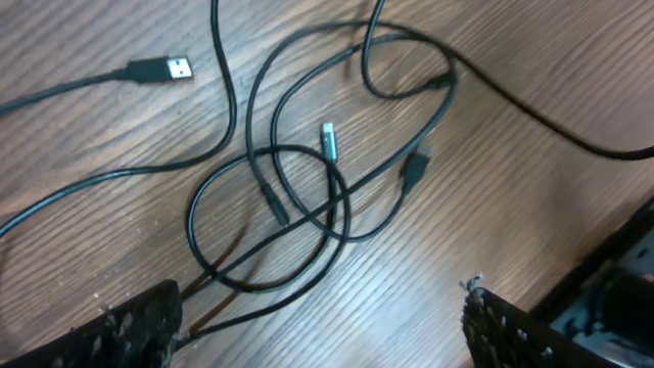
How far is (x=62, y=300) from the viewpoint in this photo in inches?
8.90

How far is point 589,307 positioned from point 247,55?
385mm

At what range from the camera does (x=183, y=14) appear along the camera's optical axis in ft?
0.73

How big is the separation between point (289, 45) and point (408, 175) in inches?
5.53

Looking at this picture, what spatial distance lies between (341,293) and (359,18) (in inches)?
8.82

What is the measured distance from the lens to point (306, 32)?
0.810 ft

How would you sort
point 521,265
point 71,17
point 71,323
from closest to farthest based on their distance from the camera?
1. point 71,17
2. point 71,323
3. point 521,265

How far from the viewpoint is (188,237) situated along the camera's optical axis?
24.1cm

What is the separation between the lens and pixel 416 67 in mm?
275

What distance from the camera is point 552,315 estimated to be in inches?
13.20

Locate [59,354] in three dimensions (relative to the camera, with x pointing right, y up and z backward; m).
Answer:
(-0.046, -0.029, -0.056)

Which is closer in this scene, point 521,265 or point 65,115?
point 65,115

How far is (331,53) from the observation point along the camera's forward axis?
25.5 cm

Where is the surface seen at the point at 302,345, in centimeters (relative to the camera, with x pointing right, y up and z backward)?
(-2.1, -13.6, -28.0)

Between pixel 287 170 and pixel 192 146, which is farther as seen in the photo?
pixel 287 170

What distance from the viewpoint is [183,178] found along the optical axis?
0.24 m

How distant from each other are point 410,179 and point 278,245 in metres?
0.12

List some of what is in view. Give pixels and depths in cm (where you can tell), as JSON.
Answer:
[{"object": "silver plug", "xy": [327, 138], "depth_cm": 25.8}, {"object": "dark plug", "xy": [415, 168], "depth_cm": 28.3}, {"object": "cables", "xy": [334, 208]}, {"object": "flat USB plug", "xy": [164, 70], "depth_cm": 21.2}]
